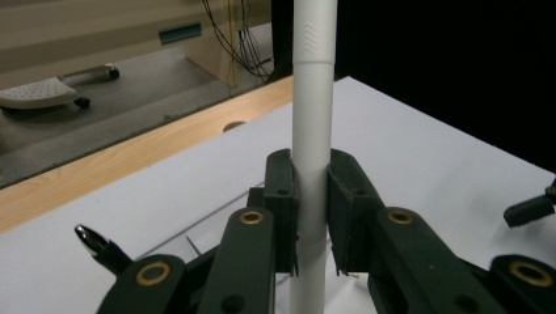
The surface at (391, 151) to the surface at (53, 92), how far, in cm? Leave out the unit. Answer: 171.8
Pick the farther one: the surface at (220, 122) or the surface at (39, 279). Answer: surface at (220, 122)
Straight-line distance, the surface at (220, 122) to the surface at (39, 279), in cm? Leave out the unit. Answer: 30.1
Could you tell me how far apart the surface at (133, 80) and the surface at (168, 121) really are, in cm? Leave out the unit. Answer: 54.4
